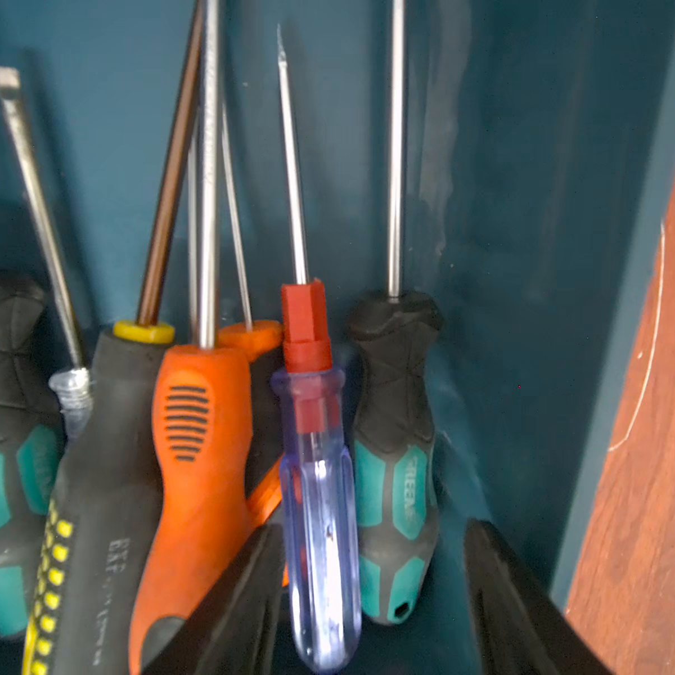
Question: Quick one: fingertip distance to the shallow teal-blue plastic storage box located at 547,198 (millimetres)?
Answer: 88 mm

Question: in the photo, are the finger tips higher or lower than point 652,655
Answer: higher

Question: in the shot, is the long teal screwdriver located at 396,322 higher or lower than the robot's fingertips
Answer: higher

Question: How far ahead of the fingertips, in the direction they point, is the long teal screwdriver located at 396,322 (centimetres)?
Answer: 3.1 cm

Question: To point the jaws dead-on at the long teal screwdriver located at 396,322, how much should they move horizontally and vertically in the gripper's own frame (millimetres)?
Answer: 3 mm right; 44 mm up

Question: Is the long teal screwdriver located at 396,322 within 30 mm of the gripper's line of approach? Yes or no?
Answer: no

